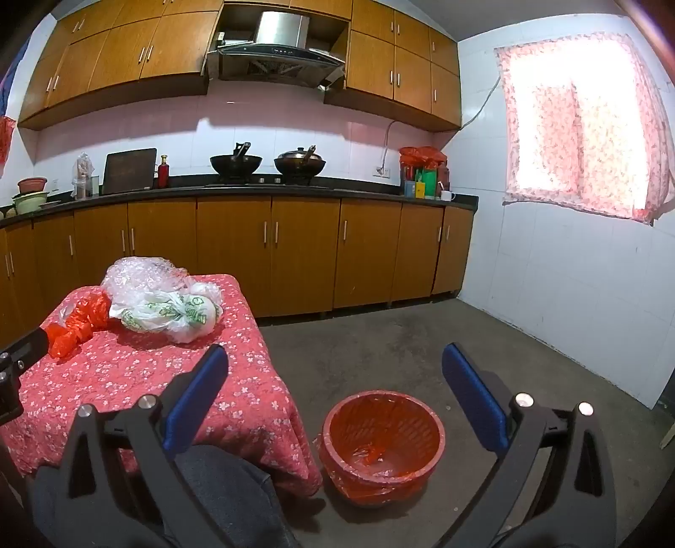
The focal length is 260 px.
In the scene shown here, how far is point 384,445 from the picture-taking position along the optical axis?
614 mm

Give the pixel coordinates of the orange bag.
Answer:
(78,323)

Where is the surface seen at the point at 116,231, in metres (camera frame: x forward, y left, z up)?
(0.933, 1.094, 0.218)

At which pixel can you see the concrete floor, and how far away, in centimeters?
(422, 337), 141.5 centimeters

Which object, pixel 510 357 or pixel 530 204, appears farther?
pixel 530 204

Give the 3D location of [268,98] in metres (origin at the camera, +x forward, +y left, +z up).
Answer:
(1.515, 0.485, 1.284)

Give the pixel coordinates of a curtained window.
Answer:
(582, 127)

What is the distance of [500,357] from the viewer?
1.199 meters

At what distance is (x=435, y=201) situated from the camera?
164.0cm

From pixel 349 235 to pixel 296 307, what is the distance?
1.680ft

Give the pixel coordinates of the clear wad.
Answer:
[139,276]

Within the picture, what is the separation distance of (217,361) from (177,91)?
76.24 inches

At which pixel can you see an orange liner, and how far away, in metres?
(382, 443), 0.616 metres

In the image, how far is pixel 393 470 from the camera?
55.8 centimetres

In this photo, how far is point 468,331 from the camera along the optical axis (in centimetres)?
148.8

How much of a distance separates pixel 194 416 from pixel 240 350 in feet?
1.094

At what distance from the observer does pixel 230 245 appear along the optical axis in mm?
1215

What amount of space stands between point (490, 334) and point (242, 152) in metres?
1.817

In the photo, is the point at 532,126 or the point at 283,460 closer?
the point at 283,460

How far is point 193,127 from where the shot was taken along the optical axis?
1378 millimetres

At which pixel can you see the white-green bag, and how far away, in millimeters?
(173, 314), 358 millimeters

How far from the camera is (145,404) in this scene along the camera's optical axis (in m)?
0.061

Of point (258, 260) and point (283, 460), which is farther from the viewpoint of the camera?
point (258, 260)
